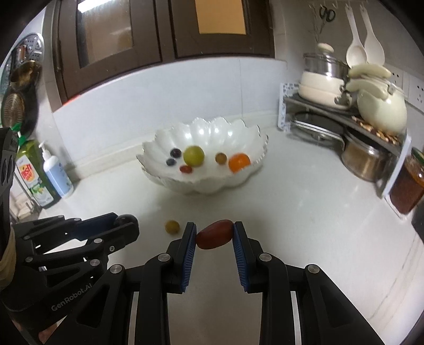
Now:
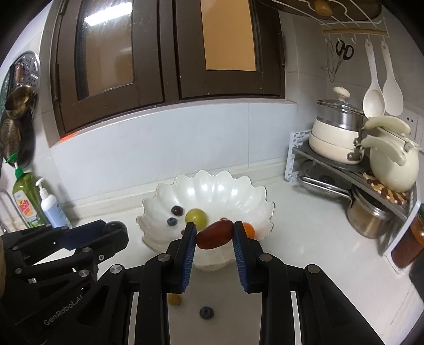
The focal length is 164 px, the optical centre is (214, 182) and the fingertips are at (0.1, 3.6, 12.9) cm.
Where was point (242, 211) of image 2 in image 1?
[238, 148]
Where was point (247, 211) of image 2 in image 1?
[243, 148]
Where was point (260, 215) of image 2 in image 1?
[255, 149]
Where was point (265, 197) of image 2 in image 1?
[259, 133]
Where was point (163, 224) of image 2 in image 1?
[162, 164]
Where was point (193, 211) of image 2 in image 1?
[190, 148]
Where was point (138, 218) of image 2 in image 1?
[138, 155]
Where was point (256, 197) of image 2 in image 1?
[250, 136]
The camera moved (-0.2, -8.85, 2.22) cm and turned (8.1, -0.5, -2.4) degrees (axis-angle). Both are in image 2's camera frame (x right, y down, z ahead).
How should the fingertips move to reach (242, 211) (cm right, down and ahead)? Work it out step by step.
In image 1: (238, 148)
Lens distortion: small
Without the rotation = (238, 148) rotated by (-8.1, 0.5, 2.4) degrees = (240, 173)
Parallax in y = 173 - 211 = -38 px
Pixels from centre = 173 - 182 = -9 px
Depth = (focal length × move down - pixels from centre × move ahead) / parallax = (164 × (-8.85) - (-9) × 2.22) / (-38) = (-1451.4 - (-19.98)) / (-38) = -1431.42 / (-38) = 37.7 cm
Right of the camera ≈ 6.5 cm
Down from the camera ≈ 6.8 cm
Offset = (right, down, depth) - fingertips = (6.5, 6.8, 37.7) - (0.1, 3.6, 12.9) = (6.4, 3.2, 24.8) cm
Is that point where the fingertips would close? no
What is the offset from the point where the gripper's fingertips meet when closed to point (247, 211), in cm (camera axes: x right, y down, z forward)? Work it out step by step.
In image 1: (243, 148)
Lens distortion: small
Without the rotation = (243, 148) rotated by (-8.1, 0.5, 2.4) degrees = (245, 173)
Parallax in y = 173 - 211 = -38 px
Pixels from centre = 173 - 182 = -9 px
Depth = (focal length × move down - pixels from centre × move ahead) / parallax = (164 × (-8.85) - (-9) × 2.22) / (-38) = (-1451.4 - (-19.98)) / (-38) = -1431.42 / (-38) = 37.7 cm
Right of the camera ≈ 7.8 cm
Down from the camera ≈ 6.9 cm
Offset = (right, down, depth) - fingertips = (7.8, 6.9, 37.7) - (0.1, 3.6, 12.9) = (7.7, 3.3, 24.8) cm
Is that point where the fingertips would close? no
